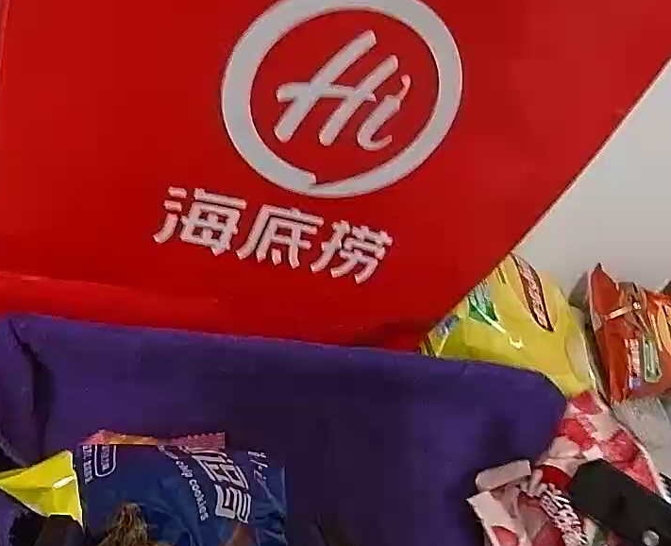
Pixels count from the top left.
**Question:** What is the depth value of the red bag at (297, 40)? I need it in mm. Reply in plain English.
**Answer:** The camera is separated from the red bag at (297, 40) by 170 millimeters.

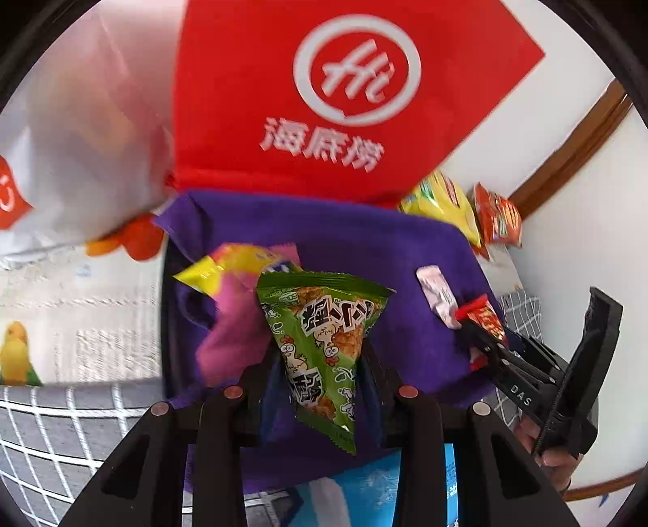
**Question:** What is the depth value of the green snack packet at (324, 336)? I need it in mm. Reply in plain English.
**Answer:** The camera is separated from the green snack packet at (324, 336) by 95 millimeters.

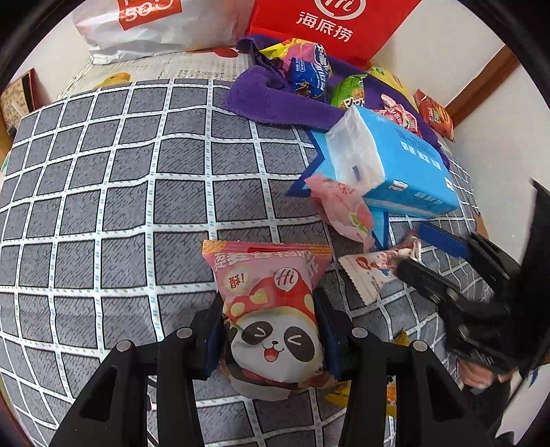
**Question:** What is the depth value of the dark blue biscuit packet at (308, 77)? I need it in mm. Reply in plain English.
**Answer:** The camera is separated from the dark blue biscuit packet at (308, 77) by 160 millimeters.

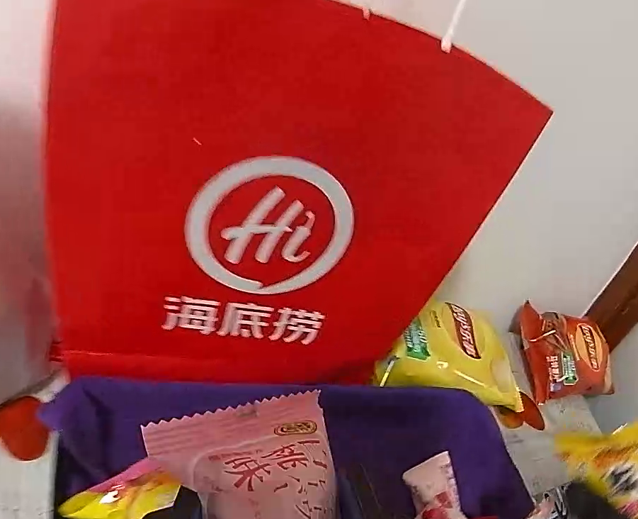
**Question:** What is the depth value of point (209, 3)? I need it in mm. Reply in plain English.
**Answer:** The camera is separated from point (209, 3) by 142 millimeters.

